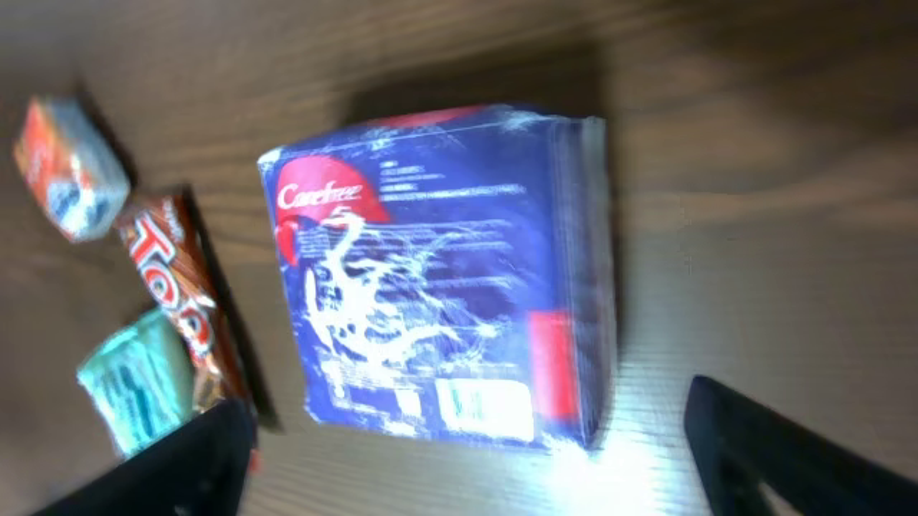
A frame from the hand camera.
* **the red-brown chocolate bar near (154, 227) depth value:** 275 millimetres
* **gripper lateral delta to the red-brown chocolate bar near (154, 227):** 180 millimetres left
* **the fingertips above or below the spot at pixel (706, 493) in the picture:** Above
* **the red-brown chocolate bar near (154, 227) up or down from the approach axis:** Down
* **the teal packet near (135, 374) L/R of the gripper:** Left
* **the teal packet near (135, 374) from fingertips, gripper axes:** 204 millimetres left / 119 millimetres down / 162 millimetres forward
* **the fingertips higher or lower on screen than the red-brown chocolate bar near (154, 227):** Lower
